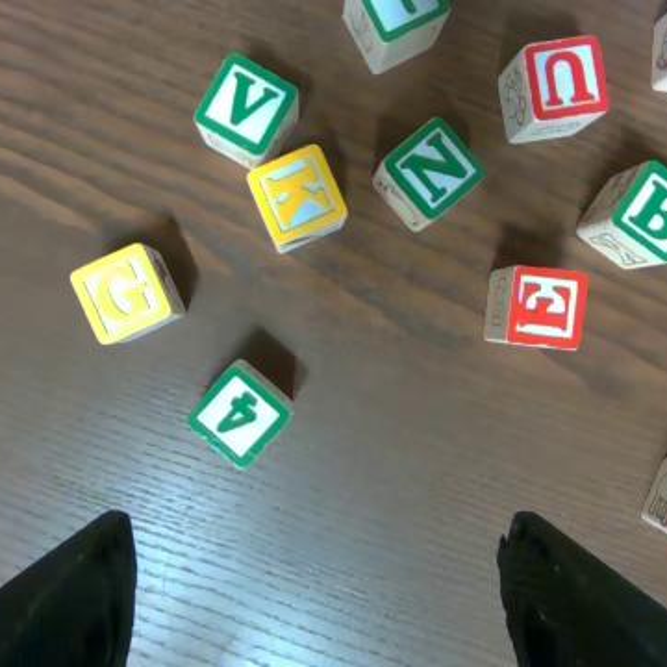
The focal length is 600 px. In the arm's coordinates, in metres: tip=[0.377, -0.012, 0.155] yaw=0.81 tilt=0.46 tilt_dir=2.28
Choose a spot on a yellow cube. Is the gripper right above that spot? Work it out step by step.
Yellow cube: pixel (295, 188)
Spot straight below the gripper: (293, 424)
Gap right in the image ≈ 0.001 m
Gap up in the image ≈ 0.089 m
Image right, in the arm's axes = (cos(yaw), sin(yaw)) = (cos(0.81), sin(0.81)) = (0.689, 0.724)
Image up, in the arm's axes = (-sin(yaw), cos(yaw)) = (-0.724, 0.689)
Move = gap right × image right + gap up × image up = 0.001 × (0.689, 0.724) + 0.089 × (-0.724, 0.689) = (-0.064, 0.062) m
Goal = tip + move = (0.377, -0.012) + (-0.064, 0.062) = (0.313, 0.050) m
Distance to move = √((-0.064)² + 0.062²) = 0.089 m
Lined up (within 0.02 m)? 0.089 ≥ 0.02, so no
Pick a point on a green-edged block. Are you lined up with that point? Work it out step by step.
Green-edged block: pixel (241, 415)
Spot straight below the gripper: (293, 424)
Gap right in the image ≈ -0.020 m
Gap up in the image ≈ 0.003 m
Image right, in the arm's axes = (cos(yaw), sin(yaw)) = (cos(0.81), sin(0.81)) = (0.689, 0.724)
Image up, in the arm's axes = (-sin(yaw), cos(yaw)) = (-0.724, 0.689)
Move = gap right × image right + gap up × image up = -0.020 × (0.689, 0.724) + 0.003 × (-0.724, 0.689) = (-0.016, -0.012) m
Goal = tip + move = (0.377, -0.012) + (-0.016, -0.012) = (0.361, -0.024) m
Distance to move = √((-0.016)² + (-0.012)²) = 0.02000 m
Lined up (within 0.02 m)? 0.02000 ≥ 0.02, so no
